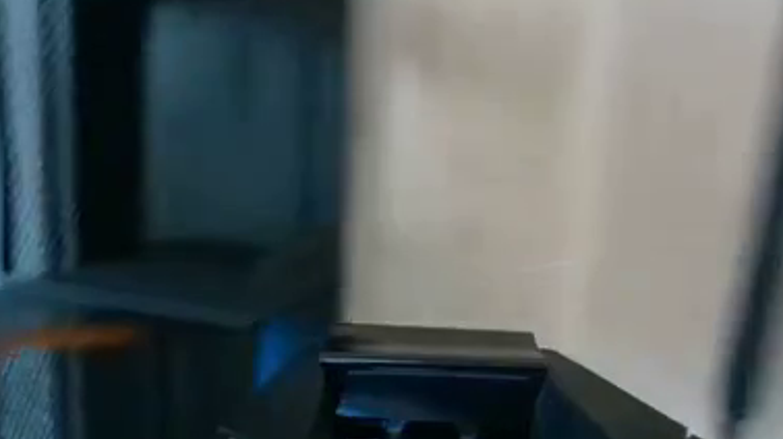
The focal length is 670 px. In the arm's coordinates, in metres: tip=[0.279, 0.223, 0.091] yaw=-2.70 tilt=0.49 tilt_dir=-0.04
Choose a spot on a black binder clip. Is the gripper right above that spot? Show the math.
Black binder clip: pixel (433, 406)
Where the gripper would land: (451, 385)
Offset right in the picture ≈ 0.003 m
Offset up in the picture ≈ 0.001 m
Picture right, in the arm's axes = (cos(yaw), sin(yaw)) = (cos(-2.70), sin(-2.70)) = (-0.904, -0.427)
Picture up, in the arm's axes = (-sin(yaw), cos(yaw)) = (0.427, -0.904)
Move = offset right · picture right + offset up · picture up = 0.003 · (-0.904, -0.427) + 0.001 · (0.427, -0.904) = (-0.002, -0.002) m
Goal = tip + move = (0.279, 0.223) + (-0.002, -0.002) = (0.277, 0.221) m
Distance to move = √((-0.002)² + (-0.002)²) = 0.003 m
Lined up (within 0.02 m)? 0.003 < 0.02, so yes
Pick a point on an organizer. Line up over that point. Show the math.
Organizer: pixel (170, 119)
Where the gripper would land: (451, 385)
Offset right in the picture ≈ -0.145 m
Offset up in the picture ≈ 0.056 m
Picture right, in the arm's axes = (cos(yaw), sin(yaw)) = (cos(-2.70), sin(-2.70)) = (-0.904, -0.427)
Picture up, in the arm's axes = (-sin(yaw), cos(yaw)) = (0.427, -0.904)
Move = offset right · picture right + offset up · picture up = -0.145 · (-0.904, -0.427) + 0.056 · (0.427, -0.904) = (0.155, 0.011) m
Goal = tip + move = (0.279, 0.223) + (0.155, 0.011) = (0.434, 0.234) m
Distance to move = √(0.155² + 0.011²) = 0.155 m
Lined up already (within 0.02 m)? 0.155 ≥ 0.02, so no
